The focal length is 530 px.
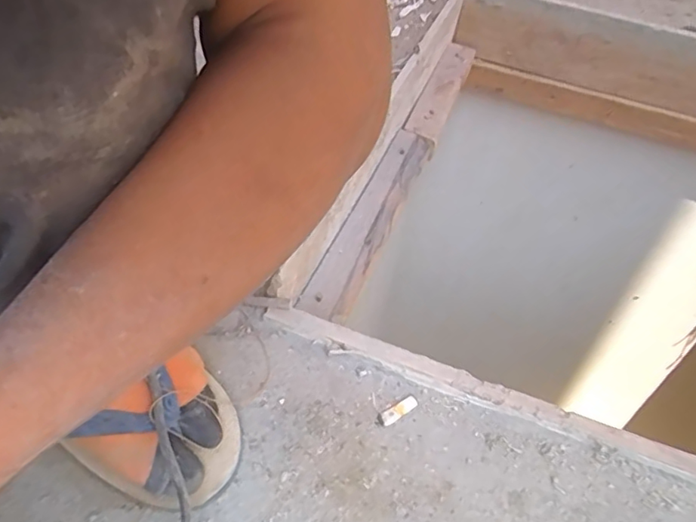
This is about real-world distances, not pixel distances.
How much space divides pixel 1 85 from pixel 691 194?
1250 millimetres

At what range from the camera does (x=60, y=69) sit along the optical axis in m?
0.121

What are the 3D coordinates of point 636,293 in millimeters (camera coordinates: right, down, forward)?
(731, 83, 1351)

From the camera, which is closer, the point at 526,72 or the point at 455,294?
the point at 526,72

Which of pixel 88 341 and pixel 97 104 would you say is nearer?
pixel 97 104

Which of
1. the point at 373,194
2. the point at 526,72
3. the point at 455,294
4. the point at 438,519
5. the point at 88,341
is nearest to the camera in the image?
the point at 88,341

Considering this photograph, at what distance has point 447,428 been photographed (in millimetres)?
462

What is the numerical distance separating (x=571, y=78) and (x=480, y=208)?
1.462ft

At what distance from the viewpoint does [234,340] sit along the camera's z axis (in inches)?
19.29

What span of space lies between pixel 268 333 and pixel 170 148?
33.2 centimetres

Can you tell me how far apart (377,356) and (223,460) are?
0.157 meters

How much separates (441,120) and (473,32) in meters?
0.264

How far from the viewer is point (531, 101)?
1087mm

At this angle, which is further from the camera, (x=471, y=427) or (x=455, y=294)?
(x=455, y=294)

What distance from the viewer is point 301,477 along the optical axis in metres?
0.423

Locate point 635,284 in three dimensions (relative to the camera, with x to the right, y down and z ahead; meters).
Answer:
(0.724, 0.060, 1.344)

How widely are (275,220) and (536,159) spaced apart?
113.1 centimetres

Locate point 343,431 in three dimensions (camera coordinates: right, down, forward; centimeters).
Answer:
(-0.3, 14.3, 44.7)

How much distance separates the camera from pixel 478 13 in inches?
39.63

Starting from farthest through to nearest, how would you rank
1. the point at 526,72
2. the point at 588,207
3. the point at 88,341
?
the point at 588,207 → the point at 526,72 → the point at 88,341

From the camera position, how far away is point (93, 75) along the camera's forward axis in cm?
12.8

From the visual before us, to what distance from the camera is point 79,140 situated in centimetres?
14.6

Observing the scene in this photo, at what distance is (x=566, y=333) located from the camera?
1.530 metres
